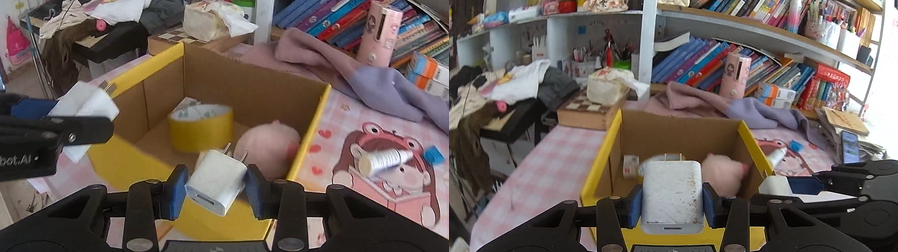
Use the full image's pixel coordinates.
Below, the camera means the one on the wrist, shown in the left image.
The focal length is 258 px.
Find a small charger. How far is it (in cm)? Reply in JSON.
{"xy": [217, 183], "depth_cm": 12.4}
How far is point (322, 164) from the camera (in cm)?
35.2
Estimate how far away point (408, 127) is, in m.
0.423
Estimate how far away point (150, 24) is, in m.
0.723
